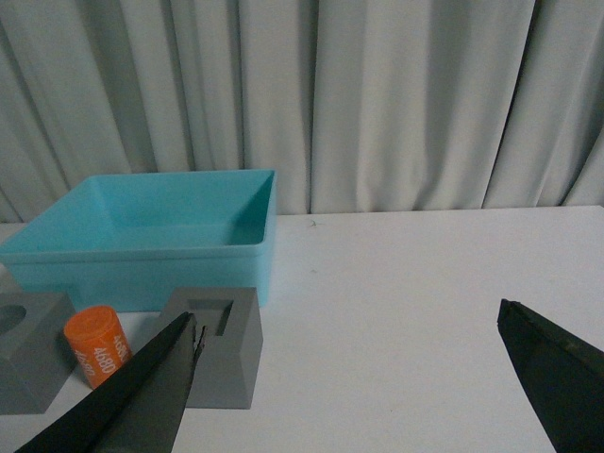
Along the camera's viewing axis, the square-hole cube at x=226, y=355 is 0.32 m out.
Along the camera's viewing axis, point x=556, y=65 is 0.54 m out.
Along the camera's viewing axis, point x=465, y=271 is 0.55 m out.
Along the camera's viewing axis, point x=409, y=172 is 0.66 m out.
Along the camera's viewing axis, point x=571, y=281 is 0.52 m out.
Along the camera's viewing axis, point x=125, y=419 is 0.07 m out.
